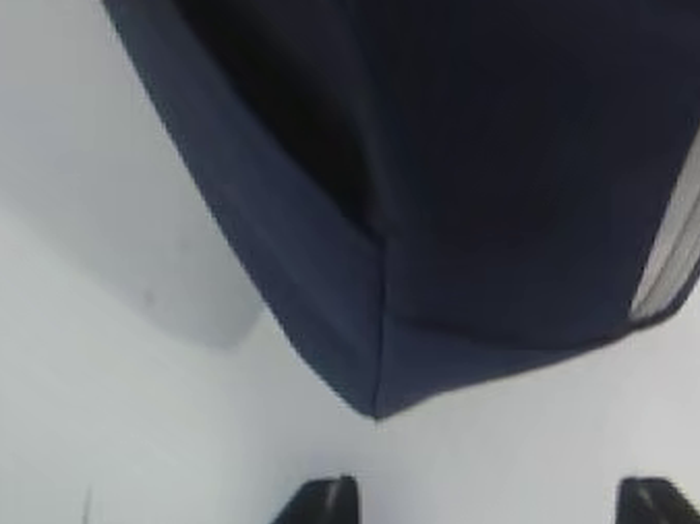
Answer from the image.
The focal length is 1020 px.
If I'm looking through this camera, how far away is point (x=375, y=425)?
Seen from the camera, point (x=375, y=425) lies at a depth of 35.0 centimetres.
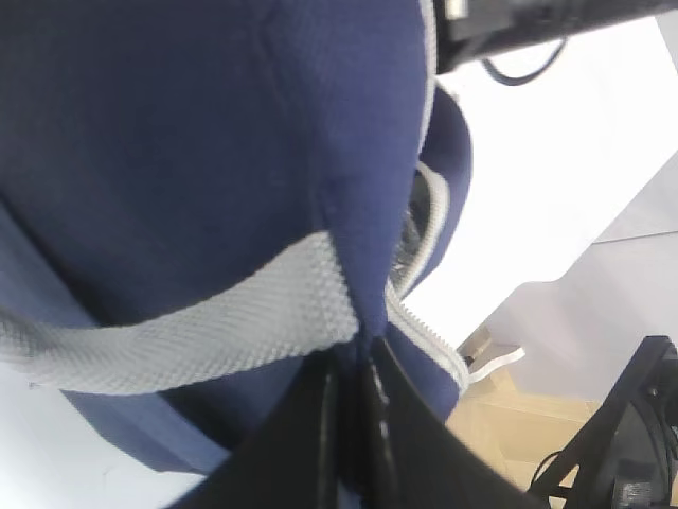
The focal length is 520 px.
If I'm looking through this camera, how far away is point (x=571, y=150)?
Seen from the camera, point (x=571, y=150) lies at a depth of 53.2 centimetres.
